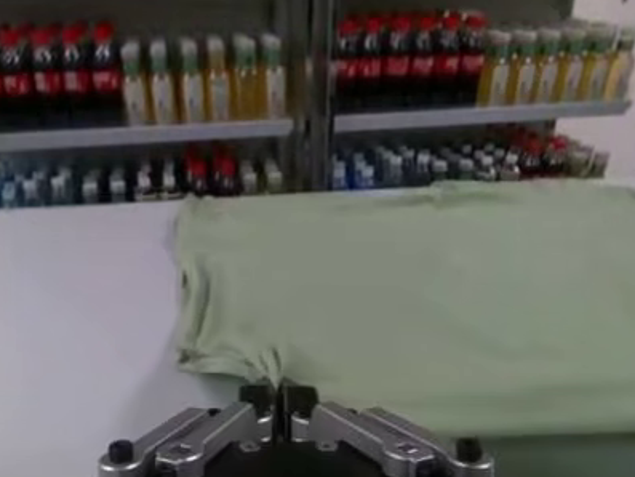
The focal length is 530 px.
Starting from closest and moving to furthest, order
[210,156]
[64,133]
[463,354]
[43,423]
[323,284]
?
[43,423], [463,354], [323,284], [64,133], [210,156]

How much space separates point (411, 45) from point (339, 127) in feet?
0.917

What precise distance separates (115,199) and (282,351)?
1.151 metres

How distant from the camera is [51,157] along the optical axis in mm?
1457

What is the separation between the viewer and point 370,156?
1625mm

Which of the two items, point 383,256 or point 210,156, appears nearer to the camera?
point 383,256

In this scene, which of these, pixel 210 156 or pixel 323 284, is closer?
pixel 323 284

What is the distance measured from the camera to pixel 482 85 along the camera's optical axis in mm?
1533

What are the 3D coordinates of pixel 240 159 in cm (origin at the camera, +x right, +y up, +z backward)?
(-23.4, 23.6, -156.8)

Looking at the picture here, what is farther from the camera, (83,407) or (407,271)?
(407,271)

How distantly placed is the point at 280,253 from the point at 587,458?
11.29 inches

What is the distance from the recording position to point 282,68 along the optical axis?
1358 millimetres

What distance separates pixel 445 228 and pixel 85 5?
51.06 inches

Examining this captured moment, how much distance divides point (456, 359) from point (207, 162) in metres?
1.214

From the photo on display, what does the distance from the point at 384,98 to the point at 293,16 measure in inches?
13.18

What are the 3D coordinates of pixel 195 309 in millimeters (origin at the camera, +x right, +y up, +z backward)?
(-93, -54, -391)

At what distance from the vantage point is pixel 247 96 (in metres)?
1.365

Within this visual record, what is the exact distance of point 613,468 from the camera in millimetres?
296

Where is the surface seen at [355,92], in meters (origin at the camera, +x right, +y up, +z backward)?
(0.096, 0.390, -1.449)

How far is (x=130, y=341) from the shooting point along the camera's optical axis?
0.366m

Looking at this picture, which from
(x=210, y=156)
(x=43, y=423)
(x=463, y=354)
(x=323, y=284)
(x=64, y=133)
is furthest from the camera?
(x=210, y=156)

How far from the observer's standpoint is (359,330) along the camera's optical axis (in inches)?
14.89

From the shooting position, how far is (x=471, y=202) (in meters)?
0.628
